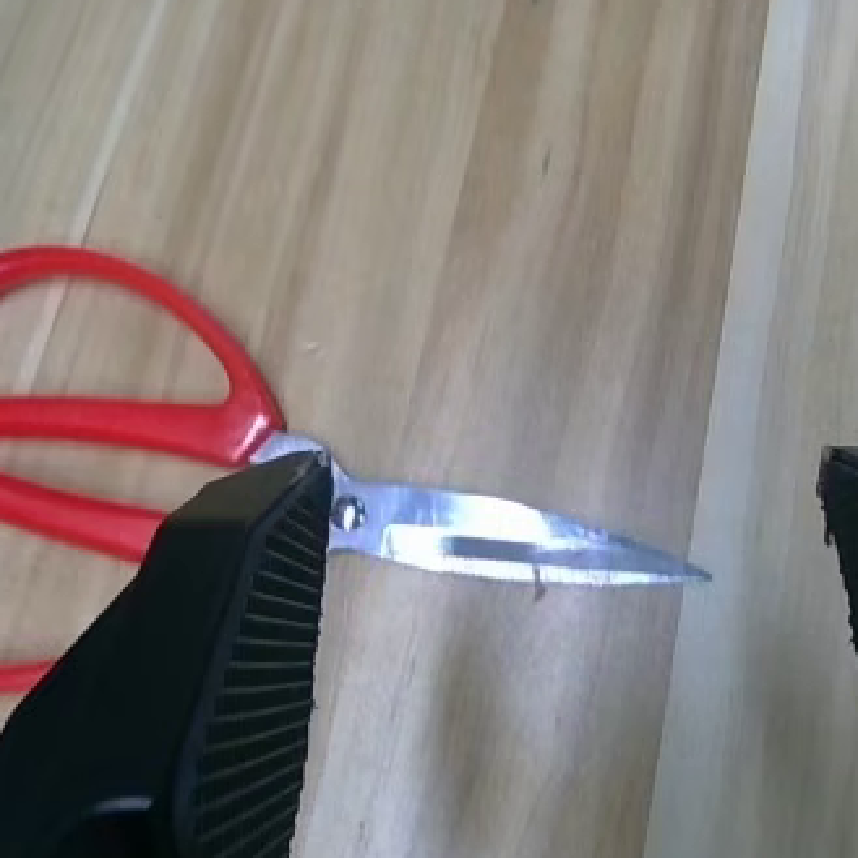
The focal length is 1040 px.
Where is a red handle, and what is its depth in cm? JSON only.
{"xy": [220, 434], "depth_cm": 19.4}
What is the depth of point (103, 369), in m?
0.22
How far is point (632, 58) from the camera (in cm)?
22.2
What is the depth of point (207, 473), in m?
0.20
